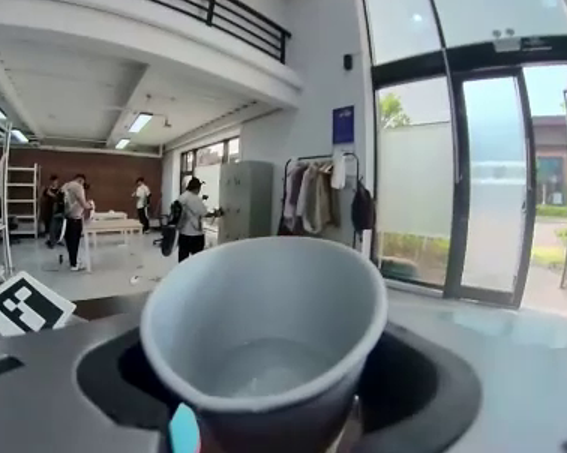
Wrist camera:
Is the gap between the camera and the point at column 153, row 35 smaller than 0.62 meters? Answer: no
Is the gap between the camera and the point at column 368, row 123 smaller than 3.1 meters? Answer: yes
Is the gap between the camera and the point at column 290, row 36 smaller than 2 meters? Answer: no
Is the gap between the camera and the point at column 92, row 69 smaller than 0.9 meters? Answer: no
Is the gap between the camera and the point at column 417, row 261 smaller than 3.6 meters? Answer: yes
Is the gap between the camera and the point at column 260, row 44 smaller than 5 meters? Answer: yes
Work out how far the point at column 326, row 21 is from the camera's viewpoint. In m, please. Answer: 2.34 meters
